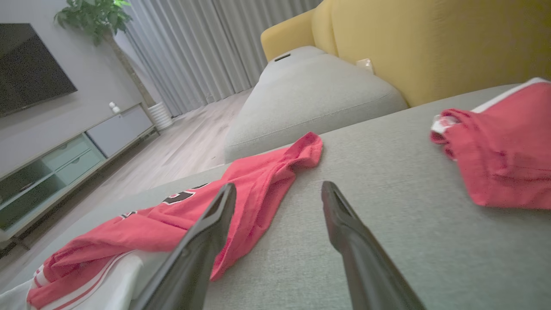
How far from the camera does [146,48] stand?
10.927 feet

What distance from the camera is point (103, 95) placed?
2638 millimetres

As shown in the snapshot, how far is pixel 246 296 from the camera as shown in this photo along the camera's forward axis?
180mm

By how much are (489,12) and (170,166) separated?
73.29 inches

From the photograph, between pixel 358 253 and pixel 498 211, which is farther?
pixel 498 211

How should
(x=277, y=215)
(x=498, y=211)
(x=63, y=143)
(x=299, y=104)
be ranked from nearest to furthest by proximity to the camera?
(x=498, y=211) < (x=277, y=215) < (x=299, y=104) < (x=63, y=143)

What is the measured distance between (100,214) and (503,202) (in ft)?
2.13

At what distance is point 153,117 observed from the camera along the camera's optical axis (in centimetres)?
297.6

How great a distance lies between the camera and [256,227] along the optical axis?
0.23 metres

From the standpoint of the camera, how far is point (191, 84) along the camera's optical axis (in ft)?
11.85

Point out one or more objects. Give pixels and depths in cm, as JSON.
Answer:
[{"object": "garment", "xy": [254, 185], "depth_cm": 25.1}]

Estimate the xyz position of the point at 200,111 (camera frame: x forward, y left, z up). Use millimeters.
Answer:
(3416, 1211, 980)

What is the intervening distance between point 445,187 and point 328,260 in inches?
5.22

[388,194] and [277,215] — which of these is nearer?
[388,194]

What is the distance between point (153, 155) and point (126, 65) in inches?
65.04

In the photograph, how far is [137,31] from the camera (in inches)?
126.27

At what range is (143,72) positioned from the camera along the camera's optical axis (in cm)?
346.7

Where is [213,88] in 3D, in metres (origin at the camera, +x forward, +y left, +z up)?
(3.631, 1.075, 1.443)
